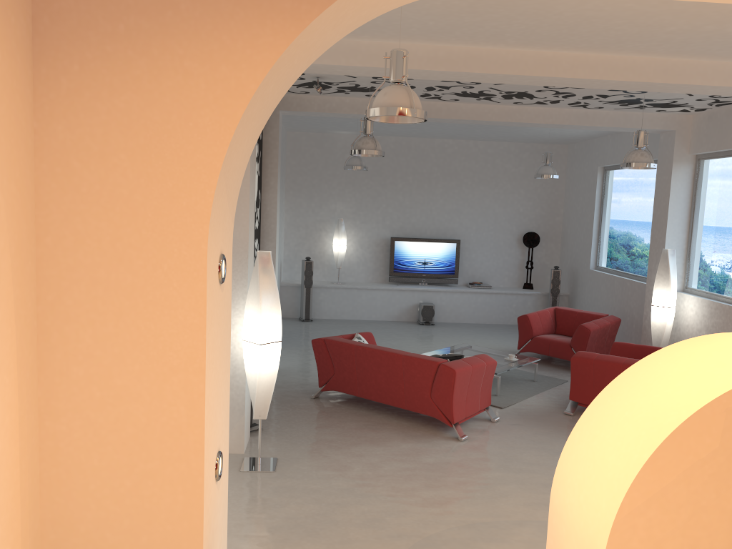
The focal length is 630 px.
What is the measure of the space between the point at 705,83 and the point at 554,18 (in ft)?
6.17

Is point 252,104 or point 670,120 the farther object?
point 670,120

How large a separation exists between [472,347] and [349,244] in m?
4.43

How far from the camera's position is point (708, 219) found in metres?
7.99

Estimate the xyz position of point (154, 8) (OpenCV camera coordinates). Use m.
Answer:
(-0.60, -0.76, 1.82)

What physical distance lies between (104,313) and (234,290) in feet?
11.2

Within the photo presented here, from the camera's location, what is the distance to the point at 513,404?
23.5ft

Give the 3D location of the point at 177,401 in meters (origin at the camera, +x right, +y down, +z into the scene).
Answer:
(-0.58, 0.39, 1.95)

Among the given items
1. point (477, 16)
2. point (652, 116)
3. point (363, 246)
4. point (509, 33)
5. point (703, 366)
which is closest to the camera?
point (703, 366)

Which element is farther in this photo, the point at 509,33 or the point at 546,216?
the point at 546,216

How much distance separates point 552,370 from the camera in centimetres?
878

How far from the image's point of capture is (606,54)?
5256mm

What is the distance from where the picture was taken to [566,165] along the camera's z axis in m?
12.5

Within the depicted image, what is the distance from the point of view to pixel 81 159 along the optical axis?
72.8 inches

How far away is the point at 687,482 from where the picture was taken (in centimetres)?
207

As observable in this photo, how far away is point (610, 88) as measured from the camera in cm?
564

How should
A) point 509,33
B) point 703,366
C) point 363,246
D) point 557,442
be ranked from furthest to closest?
point 363,246
point 557,442
point 509,33
point 703,366

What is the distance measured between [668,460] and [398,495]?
3.04m

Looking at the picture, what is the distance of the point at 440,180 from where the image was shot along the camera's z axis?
12397 mm

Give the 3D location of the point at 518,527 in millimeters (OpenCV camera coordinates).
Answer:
(1061, 1757, 4408)

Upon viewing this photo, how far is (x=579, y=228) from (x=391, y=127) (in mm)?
4002

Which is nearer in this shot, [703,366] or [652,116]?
[703,366]

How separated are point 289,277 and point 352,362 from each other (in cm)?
604
